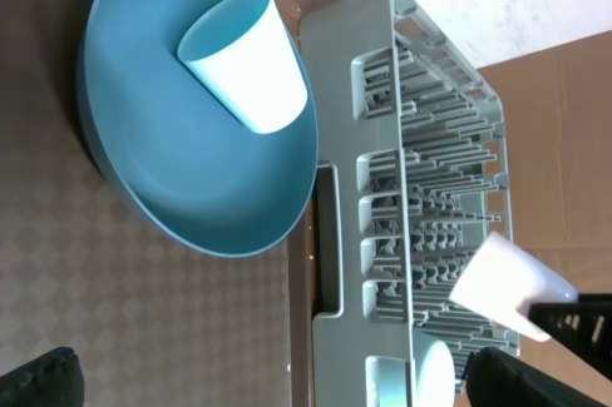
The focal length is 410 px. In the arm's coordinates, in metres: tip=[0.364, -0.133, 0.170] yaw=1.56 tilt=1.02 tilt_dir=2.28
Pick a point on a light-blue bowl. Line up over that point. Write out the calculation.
Light-blue bowl: at (216, 179)
Going straight down, the gripper lands at: (1, 319)
Gap right in the image ≈ 0.138 m
Gap up in the image ≈ 0.100 m
Image right, in the arm's axes = (cos(yaw), sin(yaw)) = (cos(1.56), sin(1.56)) = (0.011, 1.000)
Image up, in the arm's axes = (-sin(yaw), cos(yaw)) = (-1.000, 0.011)
Move = gap right × image right + gap up × image up = 0.138 × (0.011, 1.000) + 0.100 × (-1.000, 0.011) = (-0.098, 0.139) m
Target = tip + move = (0.364, -0.133) + (-0.098, 0.139) = (0.266, 0.006) m
Distance to move = √((-0.098)² + 0.139²) = 0.170 m
Already lined up (within 0.02 m)? 0.170 ≥ 0.02, so no
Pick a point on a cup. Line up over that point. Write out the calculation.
Cup: at (236, 50)
Going straight down, the gripper lands at: (1, 319)
Gap right in the image ≈ 0.102 m
Gap up in the image ≈ 0.173 m
Image right, in the arm's axes = (cos(yaw), sin(yaw)) = (cos(1.56), sin(1.56)) = (0.011, 1.000)
Image up, in the arm's axes = (-sin(yaw), cos(yaw)) = (-1.000, 0.011)
Move = gap right × image right + gap up × image up = 0.102 × (0.011, 1.000) + 0.173 × (-1.000, 0.011) = (-0.172, 0.104) m
Target = tip + move = (0.364, -0.133) + (-0.172, 0.104) = (0.192, -0.029) m
Distance to move = √((-0.172)² + 0.104²) = 0.201 m
Already lined up (within 0.02 m)? 0.201 ≥ 0.02, so no
